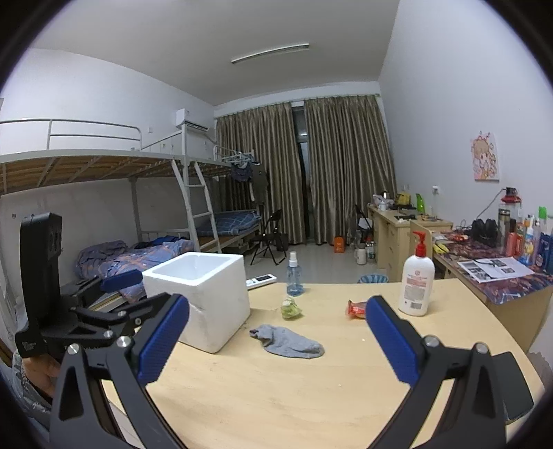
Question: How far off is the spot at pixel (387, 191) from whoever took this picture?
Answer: Approx. 326.4 cm

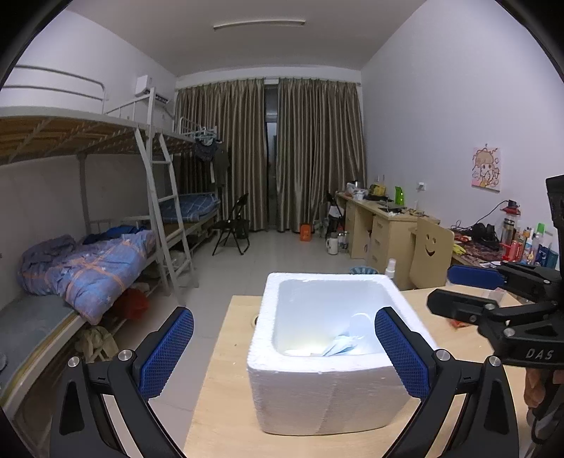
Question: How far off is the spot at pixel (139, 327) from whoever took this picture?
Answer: Approx. 131.4 cm

